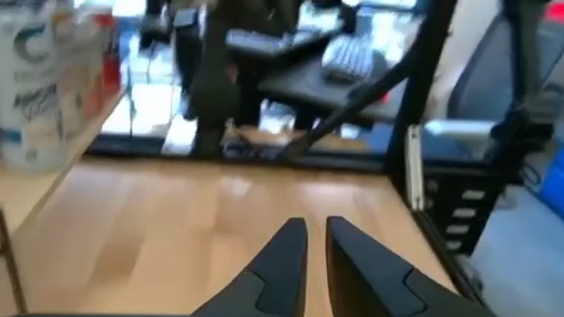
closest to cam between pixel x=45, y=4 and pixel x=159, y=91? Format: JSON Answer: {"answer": "pixel x=45, y=4"}
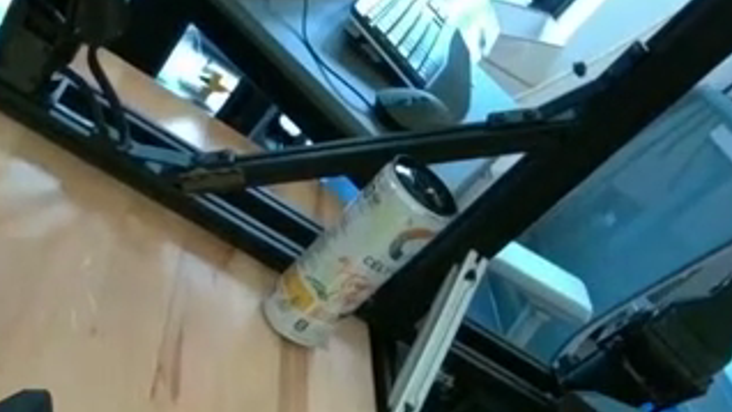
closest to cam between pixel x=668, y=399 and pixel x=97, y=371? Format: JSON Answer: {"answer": "pixel x=97, y=371"}
